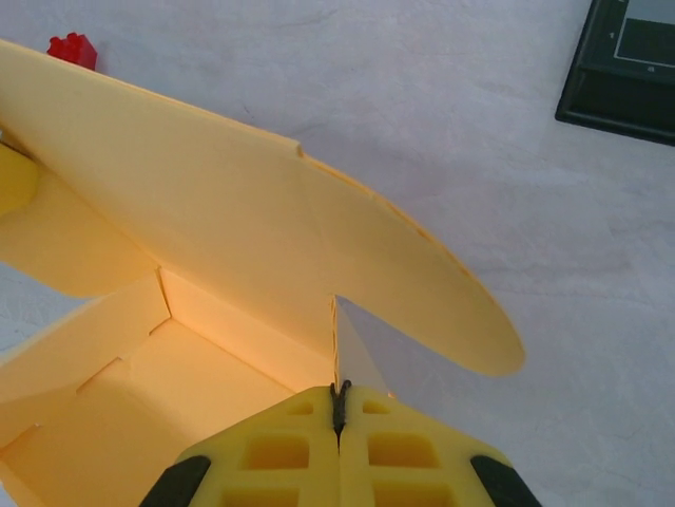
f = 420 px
1. How far into the scene is the red block at [72, 49], counting from the camera?
36.1 centimetres
2. the depth at the box at [211, 232]?
13.0 centimetres
3. Is the distance from the camera to point [462, 261] greater than the distance to point [69, 480]? (Y/N)
Y
4. how far apart point [469, 69] and the red block at [72, 49]
34.0 centimetres
5. Estimate, in the real 3D scene, the distance from the box at [211, 232] to point [462, 261].
16.3 centimetres
